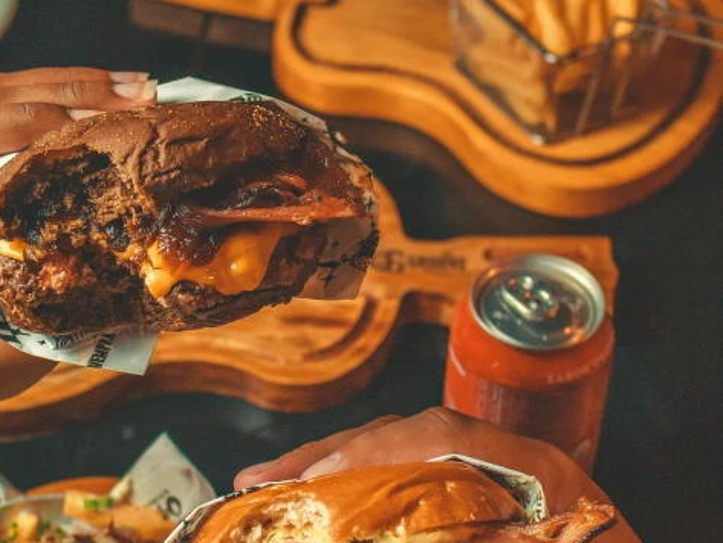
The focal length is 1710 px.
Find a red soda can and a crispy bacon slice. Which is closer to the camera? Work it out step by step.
Red soda can: at (534, 352), depth ≈ 67.7 cm
Crispy bacon slice: at (278, 213), depth ≈ 55.9 cm
Depths: 55.9 < 67.7
Answer: crispy bacon slice
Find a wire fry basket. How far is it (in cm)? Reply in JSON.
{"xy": [560, 26], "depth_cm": 86.8}
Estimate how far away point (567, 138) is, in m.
0.917
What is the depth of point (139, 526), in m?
0.694
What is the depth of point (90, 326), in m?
0.613
